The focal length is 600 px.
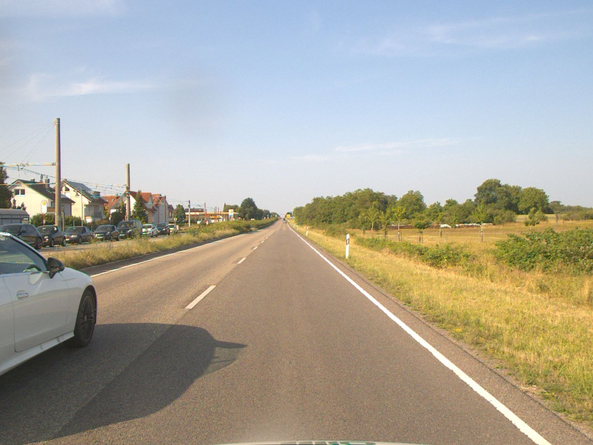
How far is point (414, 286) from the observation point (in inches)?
617

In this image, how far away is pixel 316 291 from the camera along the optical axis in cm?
1468

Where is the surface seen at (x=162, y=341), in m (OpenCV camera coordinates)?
(-1.81, 1.53, 8.05)

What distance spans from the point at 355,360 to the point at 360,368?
0.26 m

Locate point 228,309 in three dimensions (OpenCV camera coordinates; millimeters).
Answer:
(-1280, 1557, 11319)

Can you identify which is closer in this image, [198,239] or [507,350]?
[507,350]

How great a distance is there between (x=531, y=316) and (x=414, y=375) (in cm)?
485

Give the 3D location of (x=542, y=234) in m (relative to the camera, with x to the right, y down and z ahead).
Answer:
(12.63, 0.59, 30.76)

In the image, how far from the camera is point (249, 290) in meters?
14.6

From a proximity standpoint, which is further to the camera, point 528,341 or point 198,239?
point 198,239

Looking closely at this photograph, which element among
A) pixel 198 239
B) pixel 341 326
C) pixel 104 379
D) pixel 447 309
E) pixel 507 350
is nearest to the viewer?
pixel 104 379

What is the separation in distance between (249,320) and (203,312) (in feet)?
4.21

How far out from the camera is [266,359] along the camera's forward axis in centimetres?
715

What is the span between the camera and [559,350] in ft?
25.4

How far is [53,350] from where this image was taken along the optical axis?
20.1 feet

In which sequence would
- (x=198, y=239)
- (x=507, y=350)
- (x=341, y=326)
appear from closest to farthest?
(x=507, y=350) → (x=341, y=326) → (x=198, y=239)

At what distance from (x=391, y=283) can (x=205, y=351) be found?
32.8ft

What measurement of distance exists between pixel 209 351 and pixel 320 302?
201 inches

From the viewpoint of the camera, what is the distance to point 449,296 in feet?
44.6

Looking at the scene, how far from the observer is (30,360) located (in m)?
5.64

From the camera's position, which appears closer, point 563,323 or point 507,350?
point 507,350

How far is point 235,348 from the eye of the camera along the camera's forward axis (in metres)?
7.72

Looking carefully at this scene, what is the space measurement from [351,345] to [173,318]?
135 inches
